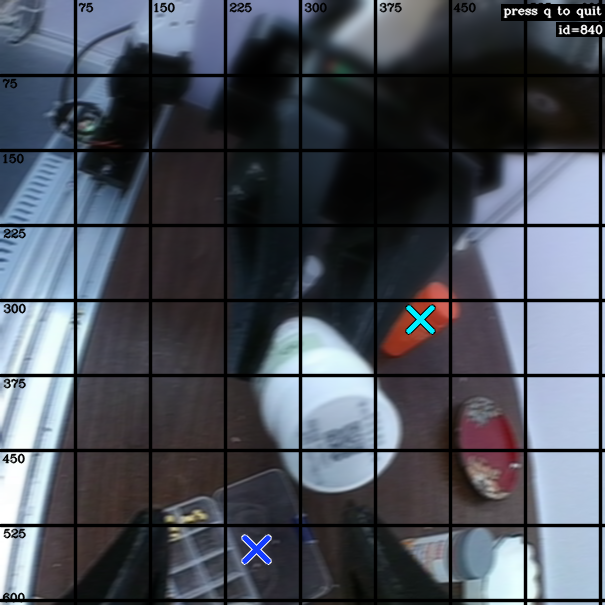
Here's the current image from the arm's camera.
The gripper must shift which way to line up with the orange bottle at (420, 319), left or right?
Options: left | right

right

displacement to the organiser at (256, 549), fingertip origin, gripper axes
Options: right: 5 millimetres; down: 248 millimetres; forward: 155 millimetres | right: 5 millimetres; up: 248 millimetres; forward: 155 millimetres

right: 5 millimetres; down: 248 millimetres; forward: 155 millimetres

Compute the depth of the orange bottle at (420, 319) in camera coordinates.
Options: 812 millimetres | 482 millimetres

482 millimetres

